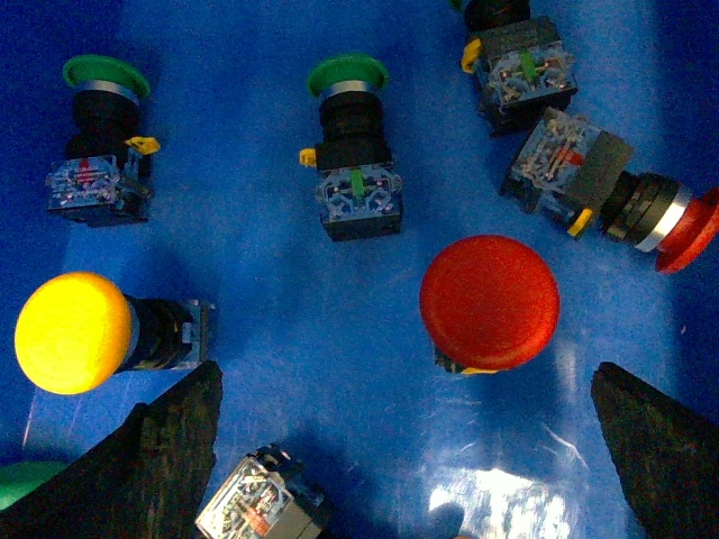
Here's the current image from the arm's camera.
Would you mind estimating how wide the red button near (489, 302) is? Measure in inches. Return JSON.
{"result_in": 1.4}
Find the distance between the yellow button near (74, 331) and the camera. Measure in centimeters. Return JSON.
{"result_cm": 13.0}
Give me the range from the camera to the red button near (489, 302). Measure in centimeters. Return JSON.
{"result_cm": 11.6}
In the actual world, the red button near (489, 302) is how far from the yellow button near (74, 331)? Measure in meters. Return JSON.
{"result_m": 0.118}
